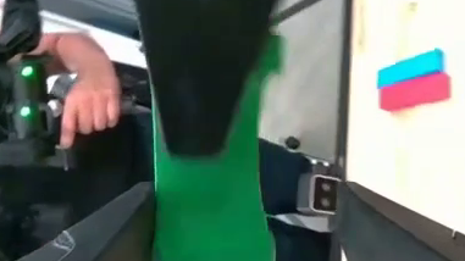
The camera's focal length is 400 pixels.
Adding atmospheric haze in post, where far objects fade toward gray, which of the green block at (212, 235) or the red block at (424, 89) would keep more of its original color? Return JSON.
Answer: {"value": "the green block"}
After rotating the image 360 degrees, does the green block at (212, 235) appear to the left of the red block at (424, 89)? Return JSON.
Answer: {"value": "yes"}
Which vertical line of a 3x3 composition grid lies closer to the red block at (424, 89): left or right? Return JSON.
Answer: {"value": "right"}
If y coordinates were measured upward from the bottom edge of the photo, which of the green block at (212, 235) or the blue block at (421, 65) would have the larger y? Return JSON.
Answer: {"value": "the blue block"}
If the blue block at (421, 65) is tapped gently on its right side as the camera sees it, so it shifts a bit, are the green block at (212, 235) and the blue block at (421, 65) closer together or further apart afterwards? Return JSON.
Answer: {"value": "closer together"}
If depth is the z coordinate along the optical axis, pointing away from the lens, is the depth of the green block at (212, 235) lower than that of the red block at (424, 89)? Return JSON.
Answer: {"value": "yes"}
